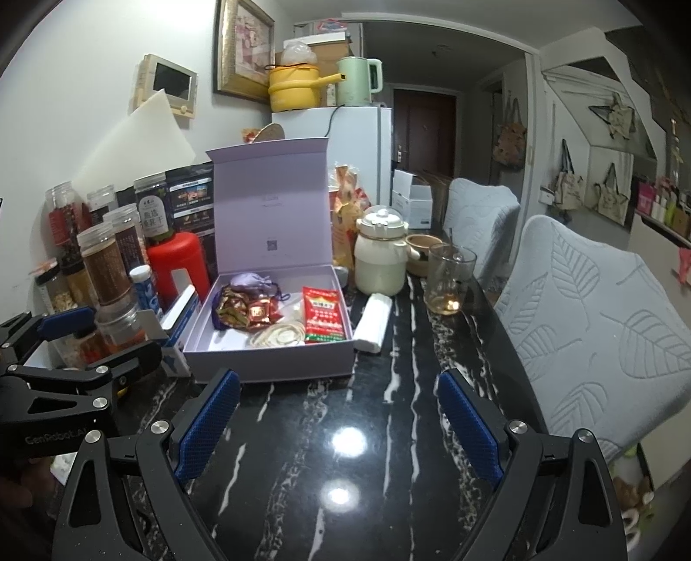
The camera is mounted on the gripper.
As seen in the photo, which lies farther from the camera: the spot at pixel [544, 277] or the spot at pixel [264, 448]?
the spot at pixel [544, 277]
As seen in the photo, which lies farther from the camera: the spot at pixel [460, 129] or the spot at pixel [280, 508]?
the spot at pixel [460, 129]
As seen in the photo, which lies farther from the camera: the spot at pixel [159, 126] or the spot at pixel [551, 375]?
the spot at pixel [159, 126]
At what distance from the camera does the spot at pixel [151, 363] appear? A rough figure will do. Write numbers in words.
one hundred eighteen millimetres
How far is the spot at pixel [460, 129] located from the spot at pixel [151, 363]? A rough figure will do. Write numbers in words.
four thousand eighty-six millimetres
